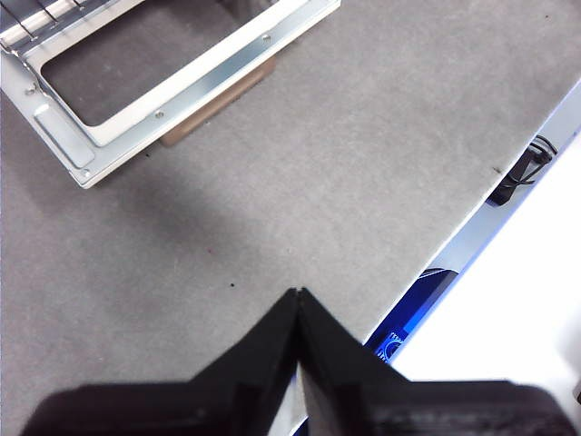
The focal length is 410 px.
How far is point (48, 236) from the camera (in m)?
0.359
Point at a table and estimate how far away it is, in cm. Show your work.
Pixel: (363, 136)
Edges: (6, 266), (544, 116)
Size in the image = √((544 − 6)² + (266 − 116)²) = 559 px
Physical size ≈ 51.9 cm
Distance = focal length × physical size / size in the image = 410 × 51.9 / 559 = 38.1 cm
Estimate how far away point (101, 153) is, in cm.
33.4
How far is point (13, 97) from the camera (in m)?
0.355
